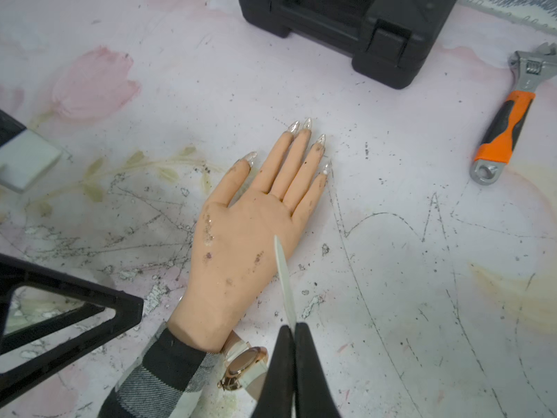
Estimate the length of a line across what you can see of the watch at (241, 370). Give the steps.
Physical size: about 3.6 cm
Edges: (235, 389), (250, 345)
Apparent size = sqrt((250 - 235)^2 + (389 - 345)^2) = 46 px
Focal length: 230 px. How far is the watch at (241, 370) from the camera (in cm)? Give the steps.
Depth = focal length * physical size / apparent size = 230 * 3.6 / 46 = 18.0 cm
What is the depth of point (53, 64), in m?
0.30
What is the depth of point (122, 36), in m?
0.32
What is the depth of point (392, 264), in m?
0.22
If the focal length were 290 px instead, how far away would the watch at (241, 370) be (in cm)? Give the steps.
Depth = focal length * physical size / apparent size = 290 * 3.6 / 46 = 22.7 cm
